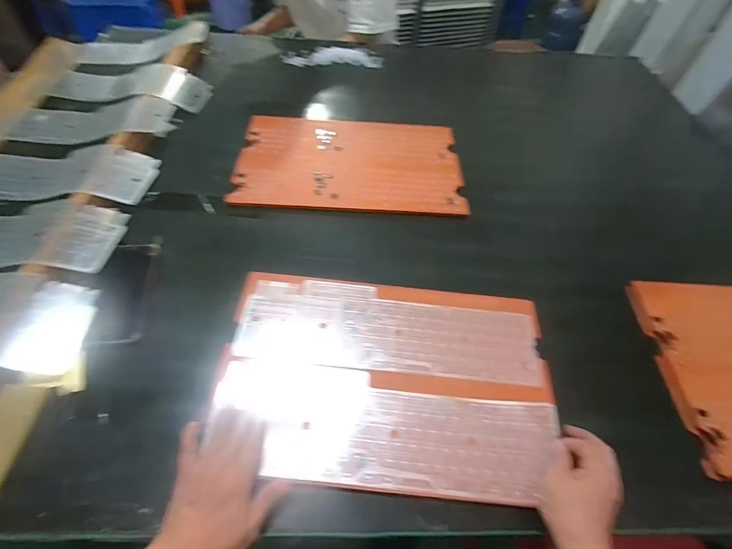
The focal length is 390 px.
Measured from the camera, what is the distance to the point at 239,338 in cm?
51.8

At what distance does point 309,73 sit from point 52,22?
767mm

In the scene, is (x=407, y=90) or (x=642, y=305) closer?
(x=642, y=305)

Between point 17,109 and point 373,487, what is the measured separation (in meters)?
1.130

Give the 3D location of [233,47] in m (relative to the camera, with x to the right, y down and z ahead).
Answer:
(-0.351, -0.604, 1.026)

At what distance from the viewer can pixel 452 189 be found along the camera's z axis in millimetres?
722

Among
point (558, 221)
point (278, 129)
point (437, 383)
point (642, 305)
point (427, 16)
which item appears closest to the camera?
point (437, 383)

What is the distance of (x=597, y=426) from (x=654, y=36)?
171.5 cm

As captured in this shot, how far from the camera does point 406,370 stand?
516mm

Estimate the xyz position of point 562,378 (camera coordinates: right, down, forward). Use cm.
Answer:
(52.7, 27.7, 104.1)

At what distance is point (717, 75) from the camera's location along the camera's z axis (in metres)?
1.356

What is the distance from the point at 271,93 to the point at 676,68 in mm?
1825

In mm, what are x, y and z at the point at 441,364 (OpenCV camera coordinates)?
(102, 121, 522)

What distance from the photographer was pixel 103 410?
1.519 ft

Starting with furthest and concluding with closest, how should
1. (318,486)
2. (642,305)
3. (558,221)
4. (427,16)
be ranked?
(427,16), (558,221), (642,305), (318,486)

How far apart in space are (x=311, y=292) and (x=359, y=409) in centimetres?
18.5

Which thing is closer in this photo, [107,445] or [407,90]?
[107,445]

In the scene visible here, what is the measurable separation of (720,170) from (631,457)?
0.685 metres

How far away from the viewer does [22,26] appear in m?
0.999

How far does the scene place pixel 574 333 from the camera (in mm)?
1031

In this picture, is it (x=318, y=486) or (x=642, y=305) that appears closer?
(x=318, y=486)

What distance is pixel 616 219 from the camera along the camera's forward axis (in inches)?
38.04

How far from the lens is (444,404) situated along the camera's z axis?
1.583ft
